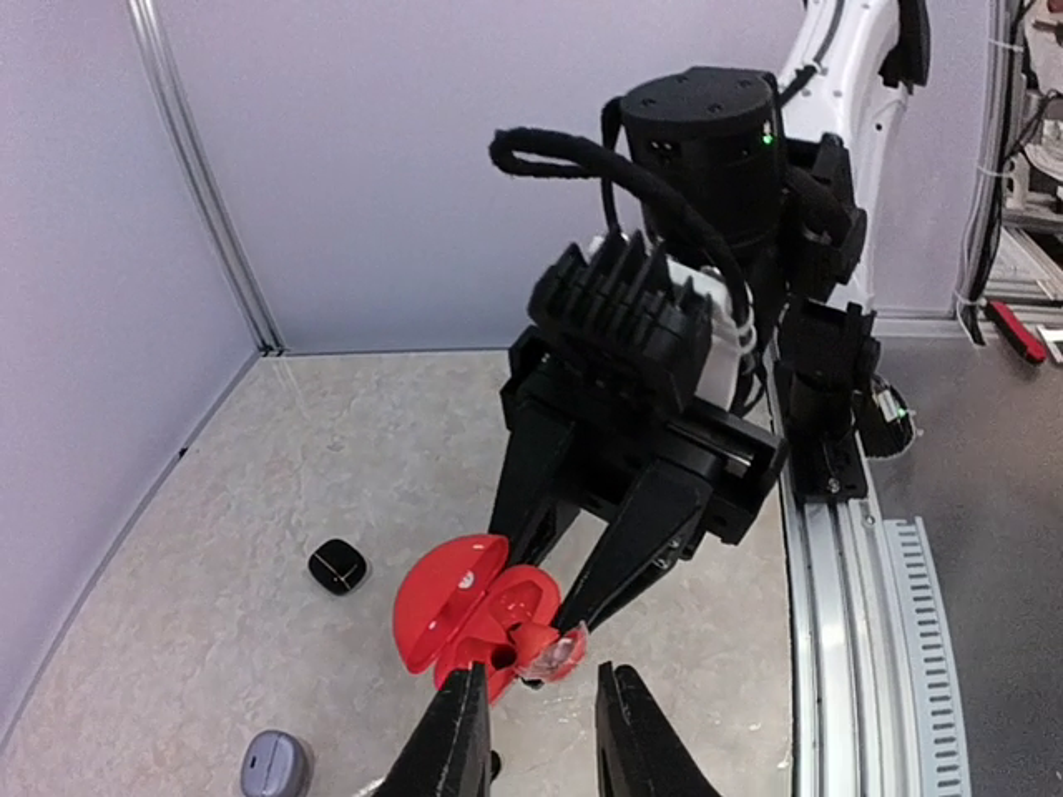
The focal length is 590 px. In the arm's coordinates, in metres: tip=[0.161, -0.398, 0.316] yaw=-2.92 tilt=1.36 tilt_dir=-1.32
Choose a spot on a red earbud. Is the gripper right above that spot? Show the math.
Red earbud: at (560, 653)
Going straight down, the gripper lands: below the picture
Error right in the picture ≈ -0.002 m
Error up in the picture ≈ 0.029 m
Picture right, in the arm's axes = (cos(yaw), sin(yaw)) = (cos(-2.92), sin(-2.92)) = (-0.976, -0.220)
Picture up, in the arm's axes = (-sin(yaw), cos(yaw)) = (0.220, -0.976)
Move = error right × picture right + error up × picture up = -0.002 × (-0.976, -0.220) + 0.029 × (0.220, -0.976) = (0.008, -0.028) m
Goal = tip + move = (0.161, -0.398) + (0.008, -0.028) = (0.169, -0.426) m
Length of the move = √(0.008² + (-0.028)²) = 0.029 m
Lined up (within 0.02 m)? 0.029 ≥ 0.02, so no
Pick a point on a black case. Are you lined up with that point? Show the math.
Black case: at (336, 567)
Going straight down, the gripper lands: below the picture
Error right in the picture ≈ -0.221 m
Error up in the picture ≈ 0.246 m
Picture right, in the arm's axes = (cos(yaw), sin(yaw)) = (cos(-2.92), sin(-2.92)) = (-0.976, -0.220)
Picture up, in the arm's axes = (-sin(yaw), cos(yaw)) = (0.220, -0.976)
Move = error right × picture right + error up × picture up = -0.221 × (-0.976, -0.220) + 0.246 × (0.220, -0.976) = (0.270, -0.191) m
Goal = tip + move = (0.161, -0.398) + (0.270, -0.191) = (0.431, -0.589) m
Length of the move = √(0.270² + (-0.191)²) = 0.331 m
Lined up (within 0.02 m)? 0.331 ≥ 0.02, so no
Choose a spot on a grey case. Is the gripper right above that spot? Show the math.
Grey case: at (274, 767)
Going straight down, the gripper lands: below the picture
Error right in the picture ≈ -0.237 m
Error up in the picture ≈ 0.059 m
Picture right, in the arm's axes = (cos(yaw), sin(yaw)) = (cos(-2.92), sin(-2.92)) = (-0.976, -0.220)
Picture up, in the arm's axes = (-sin(yaw), cos(yaw)) = (0.220, -0.976)
Move = error right × picture right + error up × picture up = -0.237 × (-0.976, -0.220) + 0.059 × (0.220, -0.976) = (0.244, -0.005) m
Goal = tip + move = (0.161, -0.398) + (0.244, -0.005) = (0.405, -0.403) m
Length of the move = √(0.244² + (-0.005)²) = 0.244 m
Lined up (within 0.02 m)? 0.244 ≥ 0.02, so no
